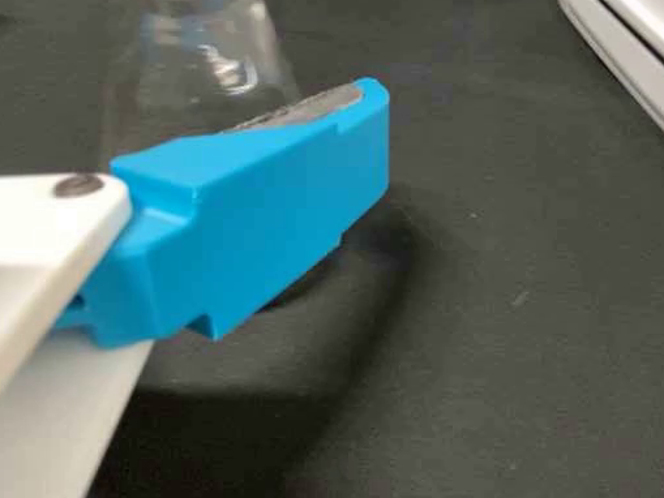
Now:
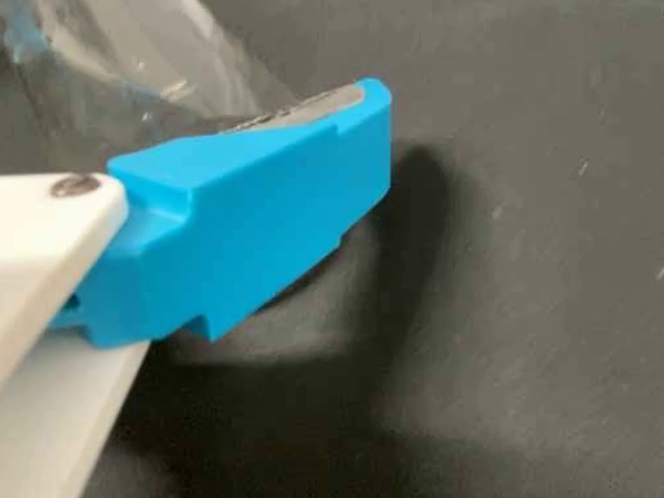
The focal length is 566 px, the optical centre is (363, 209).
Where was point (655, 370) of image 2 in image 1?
[502, 372]
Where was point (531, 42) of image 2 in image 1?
[445, 104]
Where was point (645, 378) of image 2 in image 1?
[494, 376]
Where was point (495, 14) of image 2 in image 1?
[419, 73]
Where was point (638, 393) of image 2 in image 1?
[489, 386]
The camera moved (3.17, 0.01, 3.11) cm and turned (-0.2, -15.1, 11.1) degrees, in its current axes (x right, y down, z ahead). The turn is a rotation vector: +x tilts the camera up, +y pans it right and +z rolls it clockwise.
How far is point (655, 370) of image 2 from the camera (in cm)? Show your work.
In image 1: (502, 372)
Lens distortion: small
With the camera's turn undone = (502, 372) rotated by (0.2, 15.1, -11.1) degrees = (708, 340)
Disparity in x = 708 - 655 = 53 px
Pixels from centre = 708 - 363 = 345 px
Depth = (focal length × move right - pixels from centre × move ahead) / disparity = (566 × 3.17 - 345 × 3.11) / 53 = (1794.22 - 1072.95) / 53 = 721.27 / 53 = 13.6 cm
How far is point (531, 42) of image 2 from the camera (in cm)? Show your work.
In image 1: (445, 104)
Lens distortion: small
With the camera's turn undone = (445, 104) rotated by (0.2, 15.1, -11.1) degrees = (582, 64)
Disparity in x = 582 - 531 = 51 px
Pixels from centre = 582 - 363 = 219 px
Depth = (focal length × move right - pixels from centre × move ahead) / disparity = (566 × 3.17 - 219 × 3.11) / 51 = (1794.22 - 681.09) / 51 = 1113.13 / 51 = 21.8 cm
